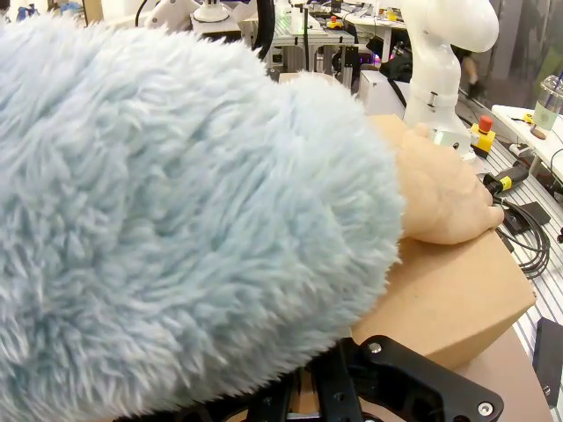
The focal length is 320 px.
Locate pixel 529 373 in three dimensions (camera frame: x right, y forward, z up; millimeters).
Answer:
(239, 209, -153)

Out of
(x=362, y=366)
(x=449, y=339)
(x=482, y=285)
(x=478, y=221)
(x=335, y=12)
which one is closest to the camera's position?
(x=362, y=366)

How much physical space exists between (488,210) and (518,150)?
1.060m

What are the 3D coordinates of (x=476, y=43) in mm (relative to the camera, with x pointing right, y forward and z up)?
(357, 440, 311)

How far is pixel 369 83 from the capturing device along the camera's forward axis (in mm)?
1817

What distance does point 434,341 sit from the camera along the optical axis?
15.0 cm

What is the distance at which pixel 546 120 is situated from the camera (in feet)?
2.120

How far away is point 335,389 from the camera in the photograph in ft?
0.261

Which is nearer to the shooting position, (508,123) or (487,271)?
(487,271)

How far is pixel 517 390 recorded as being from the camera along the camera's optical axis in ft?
0.653

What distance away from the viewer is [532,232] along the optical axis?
51.9 cm

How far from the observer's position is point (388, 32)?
1953mm

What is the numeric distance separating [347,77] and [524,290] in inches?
85.23

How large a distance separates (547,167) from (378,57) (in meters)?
2.039

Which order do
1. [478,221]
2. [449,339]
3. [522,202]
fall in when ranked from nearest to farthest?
[449,339]
[478,221]
[522,202]

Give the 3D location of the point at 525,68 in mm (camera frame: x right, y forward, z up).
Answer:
(2374, 2170, 1414)

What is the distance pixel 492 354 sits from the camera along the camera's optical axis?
0.230 metres

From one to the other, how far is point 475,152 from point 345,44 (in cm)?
148.0

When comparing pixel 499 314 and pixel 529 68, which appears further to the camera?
pixel 529 68

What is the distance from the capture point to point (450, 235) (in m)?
0.186

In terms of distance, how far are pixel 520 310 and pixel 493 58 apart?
139.93 inches

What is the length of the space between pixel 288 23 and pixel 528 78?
234.6 centimetres

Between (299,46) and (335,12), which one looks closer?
(299,46)
